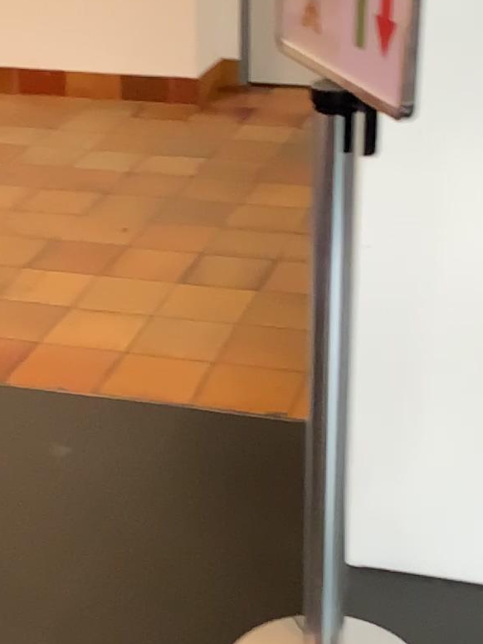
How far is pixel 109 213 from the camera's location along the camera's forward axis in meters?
4.42

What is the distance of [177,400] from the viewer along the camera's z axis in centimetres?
321

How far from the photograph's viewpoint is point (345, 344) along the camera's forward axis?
1974 millimetres

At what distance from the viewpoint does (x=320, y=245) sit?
6.21 feet

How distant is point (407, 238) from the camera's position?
7.46 ft

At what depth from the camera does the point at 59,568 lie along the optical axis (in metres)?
2.56

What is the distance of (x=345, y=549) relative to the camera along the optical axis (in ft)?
7.89

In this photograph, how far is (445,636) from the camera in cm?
236
